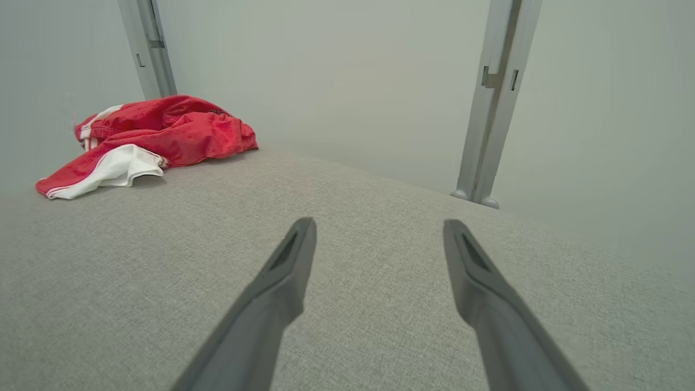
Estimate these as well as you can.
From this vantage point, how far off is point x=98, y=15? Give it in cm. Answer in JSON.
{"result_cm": 83.9}
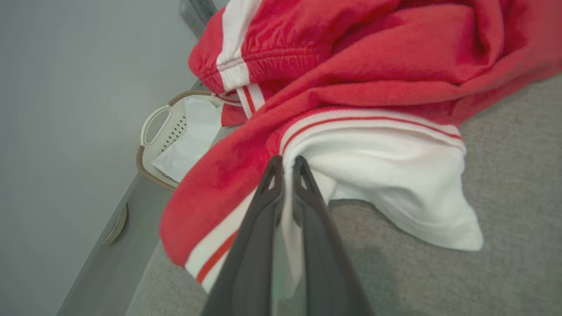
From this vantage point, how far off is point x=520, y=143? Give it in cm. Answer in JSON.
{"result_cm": 11.2}
